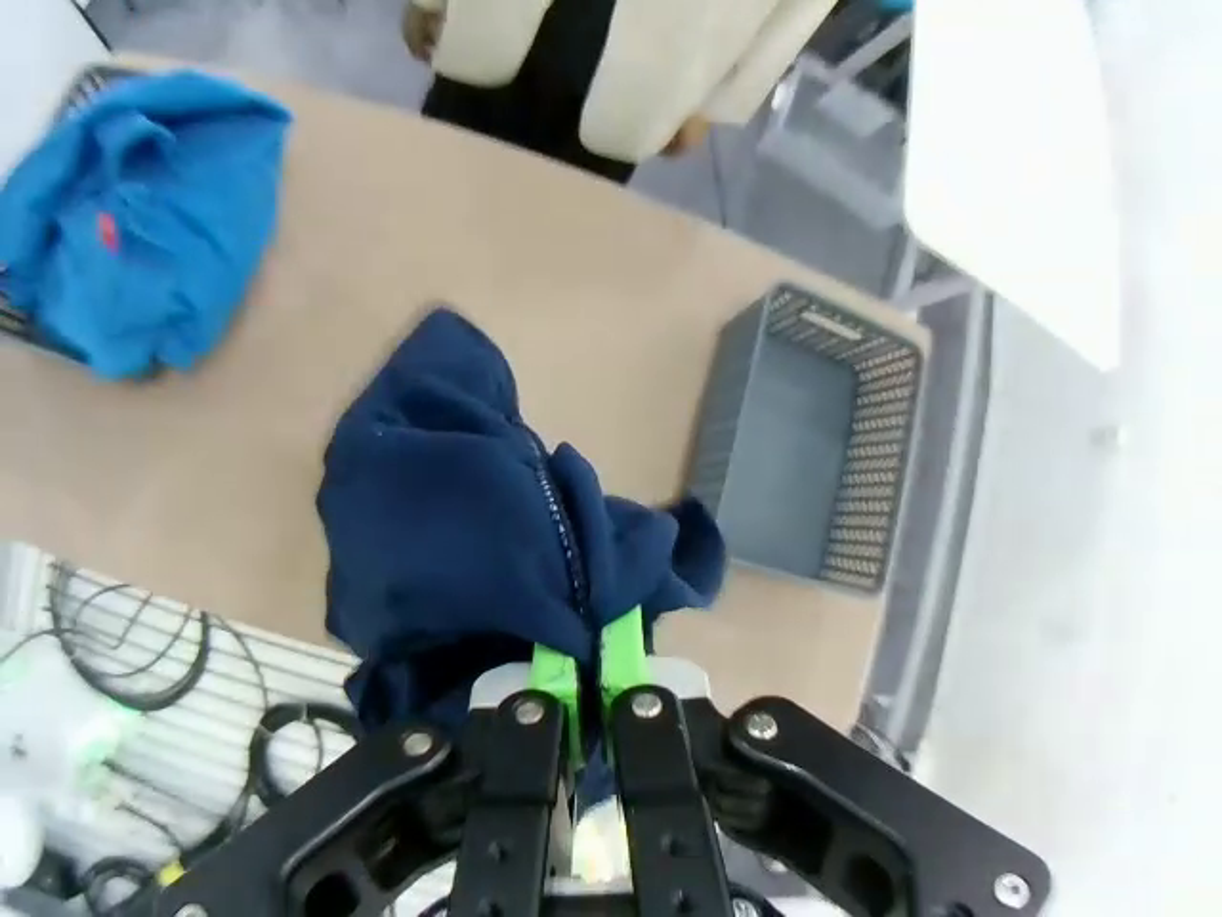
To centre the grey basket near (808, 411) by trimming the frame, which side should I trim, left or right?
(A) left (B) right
A

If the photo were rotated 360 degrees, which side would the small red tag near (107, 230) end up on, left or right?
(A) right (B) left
B

